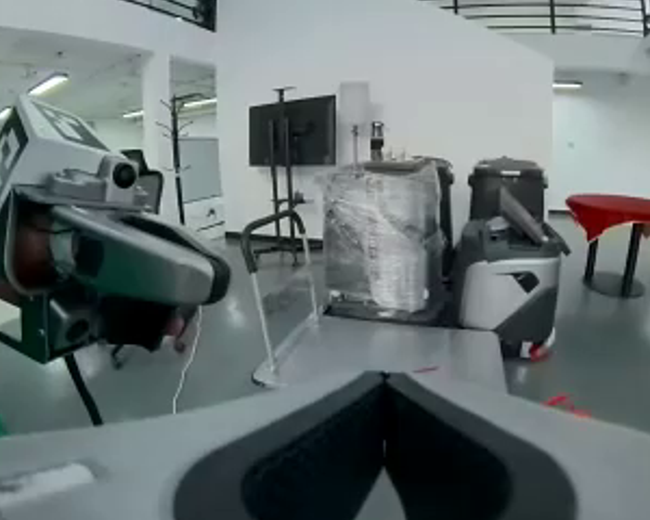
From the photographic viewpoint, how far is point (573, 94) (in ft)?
13.917

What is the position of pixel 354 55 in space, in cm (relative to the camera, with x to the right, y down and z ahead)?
(26.3, -220.2, 311.4)

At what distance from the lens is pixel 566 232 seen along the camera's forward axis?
387.0 cm

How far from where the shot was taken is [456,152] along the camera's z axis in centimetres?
298.3

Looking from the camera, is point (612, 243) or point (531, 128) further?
point (612, 243)

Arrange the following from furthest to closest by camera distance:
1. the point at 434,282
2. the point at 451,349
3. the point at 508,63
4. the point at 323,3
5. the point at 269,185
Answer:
the point at 269,185 > the point at 323,3 > the point at 508,63 > the point at 434,282 > the point at 451,349

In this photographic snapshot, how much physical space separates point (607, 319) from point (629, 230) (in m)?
3.349

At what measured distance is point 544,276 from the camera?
146.5 centimetres

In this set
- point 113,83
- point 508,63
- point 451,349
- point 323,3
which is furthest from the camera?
point 113,83

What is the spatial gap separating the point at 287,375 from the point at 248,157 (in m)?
3.315

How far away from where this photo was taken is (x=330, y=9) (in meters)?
3.058

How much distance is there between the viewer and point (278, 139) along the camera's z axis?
3416mm

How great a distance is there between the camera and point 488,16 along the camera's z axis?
3635 millimetres

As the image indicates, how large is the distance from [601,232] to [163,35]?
15.961 ft

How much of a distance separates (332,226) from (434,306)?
80.6 centimetres

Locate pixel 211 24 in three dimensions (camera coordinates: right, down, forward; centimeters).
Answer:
(-169.6, -317.2, 382.4)

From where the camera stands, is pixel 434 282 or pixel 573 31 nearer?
pixel 434 282

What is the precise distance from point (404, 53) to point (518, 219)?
2394 mm

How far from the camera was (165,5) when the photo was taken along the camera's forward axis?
11.463ft

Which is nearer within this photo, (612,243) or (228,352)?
(228,352)

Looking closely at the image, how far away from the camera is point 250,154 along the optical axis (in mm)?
3799

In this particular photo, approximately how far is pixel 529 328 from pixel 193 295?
1.877 meters

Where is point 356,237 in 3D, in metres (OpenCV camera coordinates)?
(0.181, -0.130, 1.905)
